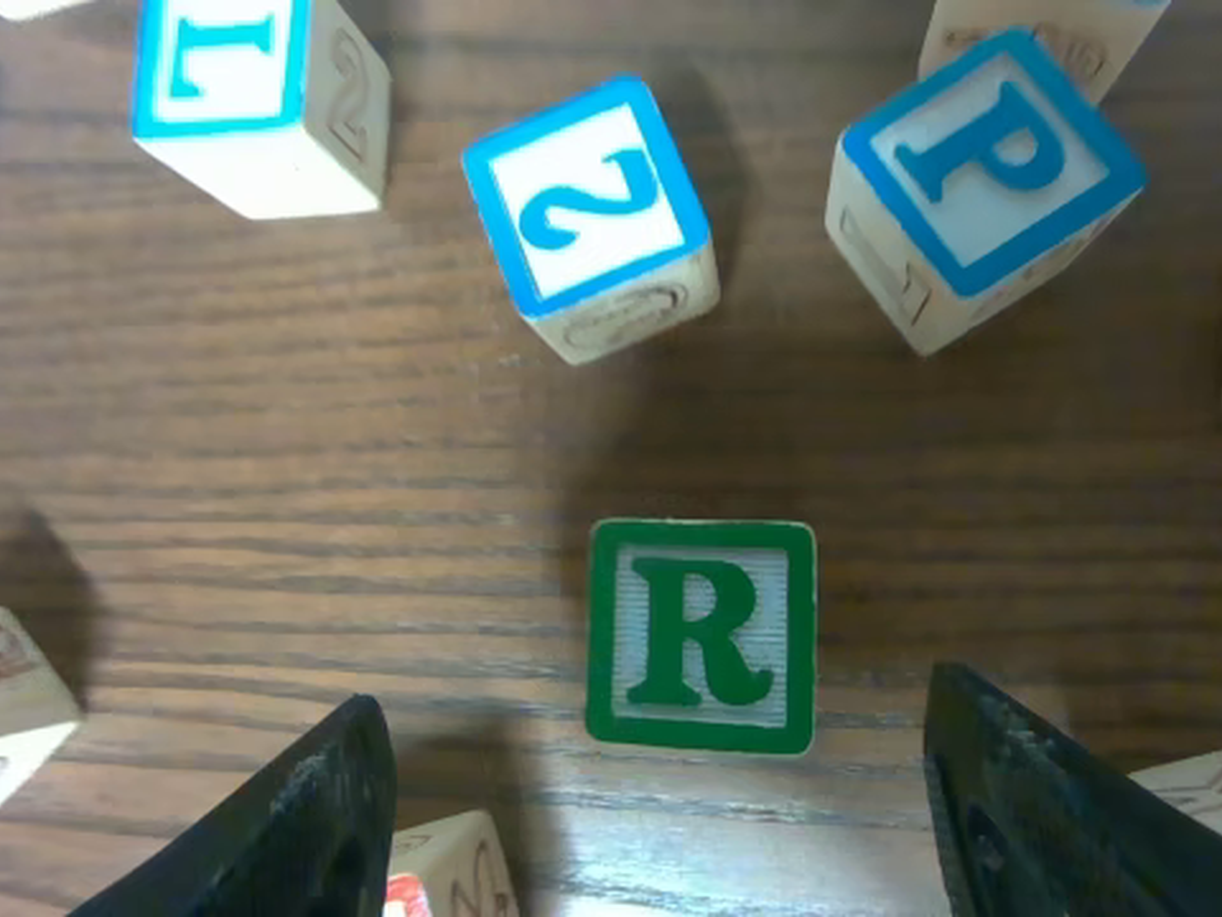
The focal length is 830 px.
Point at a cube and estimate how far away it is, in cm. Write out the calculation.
Position in the image: (581, 187)
Endpoints: (500, 264), (690, 183)
Size in pixels = sqrt((690 - 500)^2 + (264 - 183)^2) = 207 px
Actual size: about 3.0 cm
Distance from the camera = focal length * actual size / size in pixels = 830 * 3.0 / 207 = 12.0 cm
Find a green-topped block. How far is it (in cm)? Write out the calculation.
Position in the image: (701, 584)
Endpoints: (591, 632), (815, 639)
Size in pixels = sqrt((815 - 591)^2 + (639 - 632)^2) = 224 px
Actual size: about 2.9 cm
Distance from the camera = focal length * actual size / size in pixels = 830 * 2.9 / 224 = 10.7 cm
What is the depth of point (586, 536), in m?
0.14
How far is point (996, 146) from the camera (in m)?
0.11
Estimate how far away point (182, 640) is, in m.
0.15
